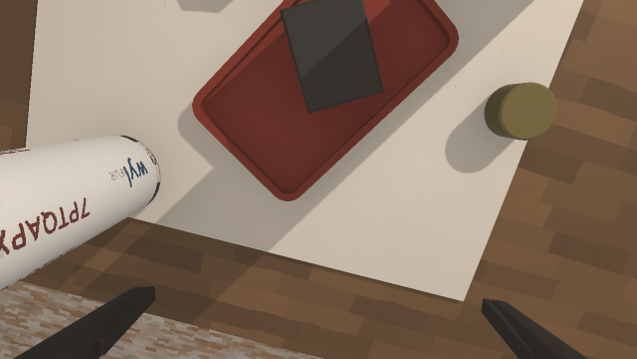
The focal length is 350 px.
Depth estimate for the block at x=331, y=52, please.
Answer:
17.5 centimetres
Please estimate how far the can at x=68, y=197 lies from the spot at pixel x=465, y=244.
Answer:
23.6 centimetres
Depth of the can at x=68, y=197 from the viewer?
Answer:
14.9 centimetres
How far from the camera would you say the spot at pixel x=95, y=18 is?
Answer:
21.5 centimetres
